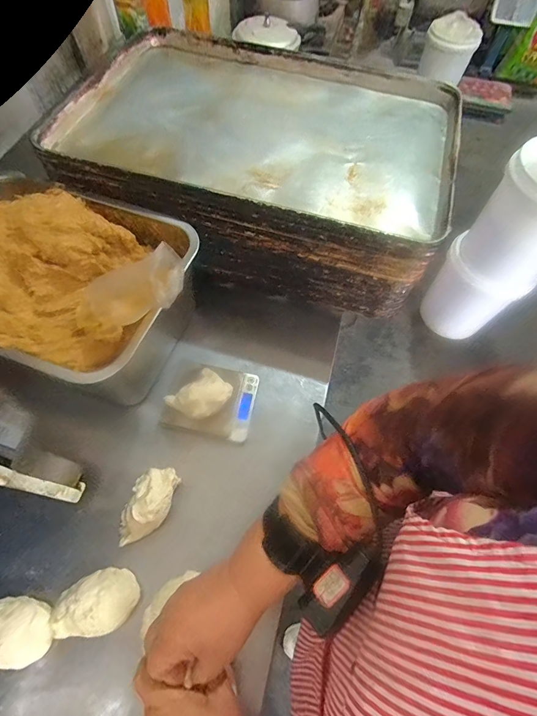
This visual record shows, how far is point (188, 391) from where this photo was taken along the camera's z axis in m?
0.472

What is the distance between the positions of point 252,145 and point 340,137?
0.146m

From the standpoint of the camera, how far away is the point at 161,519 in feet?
1.437

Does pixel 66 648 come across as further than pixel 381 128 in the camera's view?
No

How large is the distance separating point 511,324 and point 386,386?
58.4 centimetres

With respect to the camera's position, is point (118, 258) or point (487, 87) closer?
point (118, 258)

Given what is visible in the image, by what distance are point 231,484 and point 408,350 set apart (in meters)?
1.270

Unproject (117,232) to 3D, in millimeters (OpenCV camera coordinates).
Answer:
(-205, -170, 488)

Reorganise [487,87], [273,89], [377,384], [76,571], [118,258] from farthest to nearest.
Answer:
[487,87]
[377,384]
[273,89]
[118,258]
[76,571]

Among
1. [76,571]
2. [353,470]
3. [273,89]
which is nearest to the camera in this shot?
[353,470]

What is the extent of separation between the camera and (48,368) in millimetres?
396

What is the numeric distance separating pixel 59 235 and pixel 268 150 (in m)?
0.331

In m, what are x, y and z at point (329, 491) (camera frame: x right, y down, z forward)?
(0.049, 0.108, 0.291)

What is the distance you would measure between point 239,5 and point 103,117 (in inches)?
68.12

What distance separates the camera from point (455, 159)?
529 millimetres

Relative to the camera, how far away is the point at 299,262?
1.774 feet

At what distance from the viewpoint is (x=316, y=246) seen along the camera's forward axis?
50.1 cm

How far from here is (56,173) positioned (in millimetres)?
522

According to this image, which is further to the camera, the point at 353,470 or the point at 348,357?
the point at 348,357

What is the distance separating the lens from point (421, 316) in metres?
1.529

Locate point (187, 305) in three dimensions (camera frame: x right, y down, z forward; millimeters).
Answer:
(-129, -83, 570)

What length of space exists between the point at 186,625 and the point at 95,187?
554 millimetres

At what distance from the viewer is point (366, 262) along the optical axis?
50.2 centimetres
